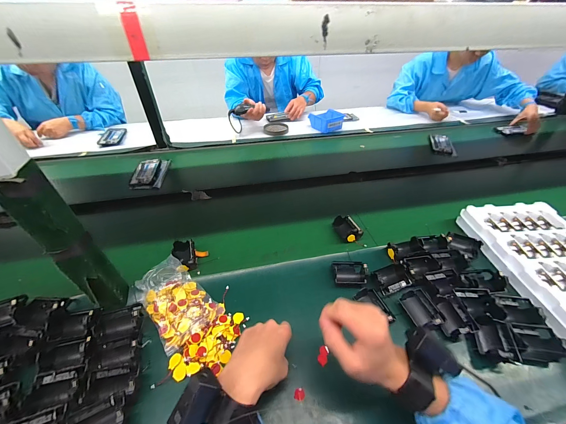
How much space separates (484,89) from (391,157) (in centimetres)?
90.4

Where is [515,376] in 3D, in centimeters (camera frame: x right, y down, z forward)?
(38.9, 27.5, 40.9)

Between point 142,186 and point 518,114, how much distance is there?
1.691m

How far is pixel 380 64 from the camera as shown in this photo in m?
2.165

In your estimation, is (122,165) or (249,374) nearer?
(249,374)

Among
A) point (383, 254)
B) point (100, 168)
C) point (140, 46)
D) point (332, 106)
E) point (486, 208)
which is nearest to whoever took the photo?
point (140, 46)

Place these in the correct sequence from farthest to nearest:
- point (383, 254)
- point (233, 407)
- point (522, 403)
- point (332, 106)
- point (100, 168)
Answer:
1. point (332, 106)
2. point (100, 168)
3. point (383, 254)
4. point (522, 403)
5. point (233, 407)

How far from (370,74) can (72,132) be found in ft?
7.557

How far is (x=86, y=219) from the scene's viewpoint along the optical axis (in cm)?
59.5

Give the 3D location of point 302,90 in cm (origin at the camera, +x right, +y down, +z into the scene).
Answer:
(11.0, -68.4, 137.9)

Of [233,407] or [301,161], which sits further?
[301,161]

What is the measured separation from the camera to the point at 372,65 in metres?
2.211

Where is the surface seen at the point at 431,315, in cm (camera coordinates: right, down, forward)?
(27.9, 19.4, 46.0)

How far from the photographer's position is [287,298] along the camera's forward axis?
494mm

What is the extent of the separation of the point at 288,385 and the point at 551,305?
499 mm

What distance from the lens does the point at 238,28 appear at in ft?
0.895

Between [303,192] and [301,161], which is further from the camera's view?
[301,161]

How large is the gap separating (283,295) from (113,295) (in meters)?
0.313

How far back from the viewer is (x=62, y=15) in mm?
236

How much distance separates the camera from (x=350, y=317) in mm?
293

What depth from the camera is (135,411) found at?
14.42 inches

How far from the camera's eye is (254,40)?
0.284 m

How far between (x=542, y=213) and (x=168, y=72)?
1.341 meters
